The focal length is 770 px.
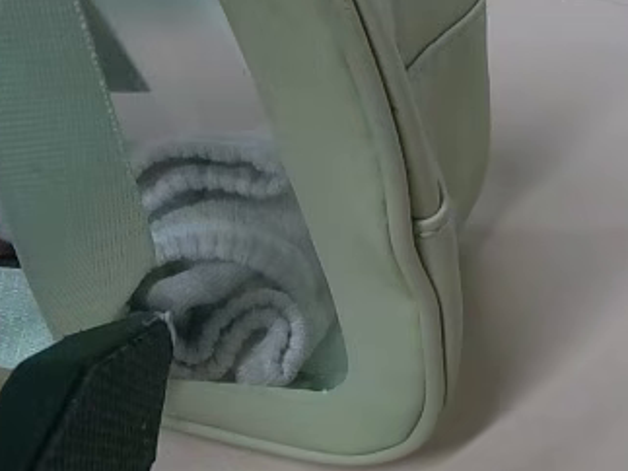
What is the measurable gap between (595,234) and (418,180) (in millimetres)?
103

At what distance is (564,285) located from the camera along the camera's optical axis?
0.209 metres

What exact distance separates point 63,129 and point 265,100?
0.034 m

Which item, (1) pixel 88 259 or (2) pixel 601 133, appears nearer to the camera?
(1) pixel 88 259

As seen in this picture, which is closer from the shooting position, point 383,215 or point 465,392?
point 383,215

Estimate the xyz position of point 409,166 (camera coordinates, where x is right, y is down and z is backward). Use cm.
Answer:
(1.7, -1.2, -13.7)

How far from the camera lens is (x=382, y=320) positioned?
154mm

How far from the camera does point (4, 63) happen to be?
0.126 m

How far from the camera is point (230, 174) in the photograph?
0.167m

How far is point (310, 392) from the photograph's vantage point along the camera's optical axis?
177 millimetres

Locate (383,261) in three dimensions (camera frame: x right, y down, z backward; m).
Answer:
(0.014, 0.005, -0.146)

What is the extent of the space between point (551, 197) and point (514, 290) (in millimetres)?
39

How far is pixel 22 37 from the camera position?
124 mm

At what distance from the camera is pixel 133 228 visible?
0.462ft

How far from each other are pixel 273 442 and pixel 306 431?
1.2 cm

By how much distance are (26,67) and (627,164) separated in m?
0.181

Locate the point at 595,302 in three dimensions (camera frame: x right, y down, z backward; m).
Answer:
(0.076, 0.018, -0.202)

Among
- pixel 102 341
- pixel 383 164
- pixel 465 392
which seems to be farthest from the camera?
pixel 465 392

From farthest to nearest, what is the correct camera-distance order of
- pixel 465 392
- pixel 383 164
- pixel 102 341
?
pixel 465 392 > pixel 383 164 > pixel 102 341

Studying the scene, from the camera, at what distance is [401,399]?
166 mm

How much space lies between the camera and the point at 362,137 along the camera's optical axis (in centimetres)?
13.3

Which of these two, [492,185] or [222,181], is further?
[492,185]
